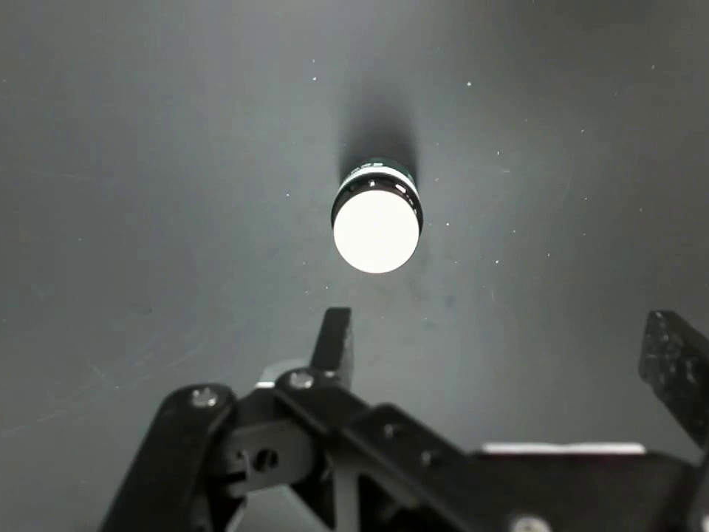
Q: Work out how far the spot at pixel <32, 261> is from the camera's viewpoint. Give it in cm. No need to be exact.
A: 49
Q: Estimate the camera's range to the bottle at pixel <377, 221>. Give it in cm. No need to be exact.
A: 34
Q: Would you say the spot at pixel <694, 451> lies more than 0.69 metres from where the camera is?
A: no
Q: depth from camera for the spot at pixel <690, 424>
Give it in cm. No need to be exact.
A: 13
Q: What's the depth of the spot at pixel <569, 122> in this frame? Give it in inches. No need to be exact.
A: 17
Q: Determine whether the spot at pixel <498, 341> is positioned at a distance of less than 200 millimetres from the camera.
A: no
